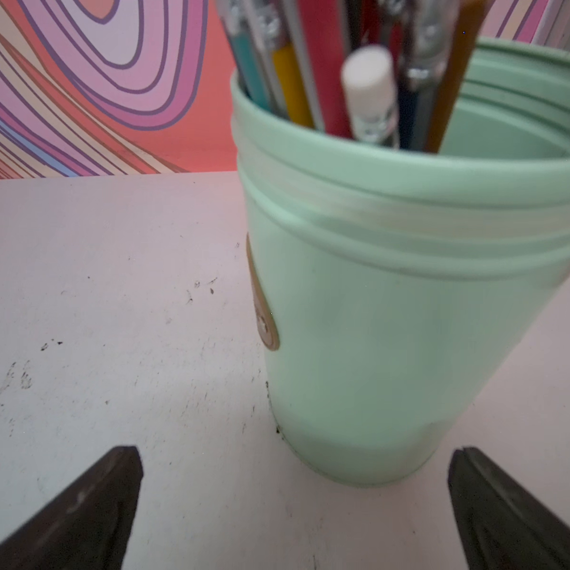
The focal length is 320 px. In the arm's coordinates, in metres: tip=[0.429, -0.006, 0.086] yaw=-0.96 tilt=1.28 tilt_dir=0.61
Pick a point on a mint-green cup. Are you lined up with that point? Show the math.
Mint-green cup: at (415, 254)
Spot straight below the gripper: (298, 532)
Gap right in the image ≈ 0.022 m
Gap up in the image ≈ 0.015 m
Image right, in the arm's axes = (cos(yaw), sin(yaw)) = (cos(-0.96), sin(-0.96)) = (0.574, -0.819)
Image up, in the arm's axes = (-sin(yaw), cos(yaw)) = (0.819, 0.574)
Move = gap right × image right + gap up × image up = 0.022 × (0.574, -0.819) + 0.015 × (0.819, 0.574) = (0.025, -0.009) m
New position = tip + move = (0.429, -0.006) + (0.025, -0.009) = (0.454, -0.015) m
Distance to move = √(0.025² + (-0.009)²) = 0.027 m
Lined up (within 0.02 m)? 0.027 ≥ 0.02, so no
